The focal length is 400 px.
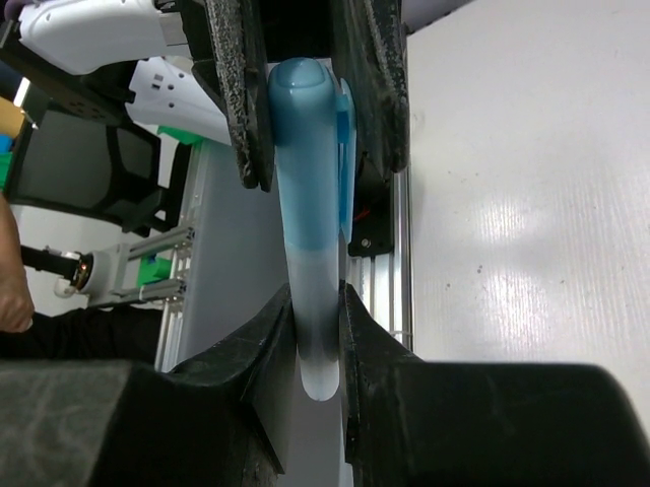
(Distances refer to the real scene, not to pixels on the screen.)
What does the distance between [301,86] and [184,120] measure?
1.274 feet

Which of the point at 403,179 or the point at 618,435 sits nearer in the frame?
the point at 618,435

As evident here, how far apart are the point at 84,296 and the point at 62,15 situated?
3.291 ft

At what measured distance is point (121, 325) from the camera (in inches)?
39.02

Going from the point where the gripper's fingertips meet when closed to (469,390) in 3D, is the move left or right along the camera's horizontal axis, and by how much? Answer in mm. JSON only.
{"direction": "right", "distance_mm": 17}

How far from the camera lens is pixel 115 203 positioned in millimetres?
1418

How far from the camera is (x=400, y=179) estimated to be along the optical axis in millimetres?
552

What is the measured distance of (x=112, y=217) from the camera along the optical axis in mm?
1397

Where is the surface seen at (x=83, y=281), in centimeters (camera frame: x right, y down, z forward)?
(-60.0, 9.7, 95.2)

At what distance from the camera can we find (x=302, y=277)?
0.113m

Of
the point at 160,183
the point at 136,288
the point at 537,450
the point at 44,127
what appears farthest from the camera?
the point at 160,183

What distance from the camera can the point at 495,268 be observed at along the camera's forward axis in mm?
438

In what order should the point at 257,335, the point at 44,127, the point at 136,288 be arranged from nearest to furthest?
the point at 257,335 < the point at 136,288 < the point at 44,127

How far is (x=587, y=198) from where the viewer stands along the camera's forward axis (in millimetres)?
397

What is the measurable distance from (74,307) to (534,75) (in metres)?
1.232

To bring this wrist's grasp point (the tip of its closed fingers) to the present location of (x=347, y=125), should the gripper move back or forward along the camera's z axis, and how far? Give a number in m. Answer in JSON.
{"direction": "back", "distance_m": 0.061}

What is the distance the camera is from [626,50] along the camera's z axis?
0.414 metres

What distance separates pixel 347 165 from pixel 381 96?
3.5 centimetres

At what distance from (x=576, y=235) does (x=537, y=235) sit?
36mm

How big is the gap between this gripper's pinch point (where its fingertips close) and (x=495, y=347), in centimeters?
33.1

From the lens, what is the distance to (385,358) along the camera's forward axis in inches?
3.15

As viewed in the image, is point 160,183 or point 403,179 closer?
point 403,179

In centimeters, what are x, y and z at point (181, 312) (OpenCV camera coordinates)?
(-31.4, 14.8, 82.3)

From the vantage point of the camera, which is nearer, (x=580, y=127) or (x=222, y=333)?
(x=580, y=127)

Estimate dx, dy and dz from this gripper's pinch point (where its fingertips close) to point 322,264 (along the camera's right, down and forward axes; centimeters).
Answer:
(0.2, -1.2, -3.9)

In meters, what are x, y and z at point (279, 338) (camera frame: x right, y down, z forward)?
(-0.013, 0.023, 0.094)

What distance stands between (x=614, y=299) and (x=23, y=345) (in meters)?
1.045
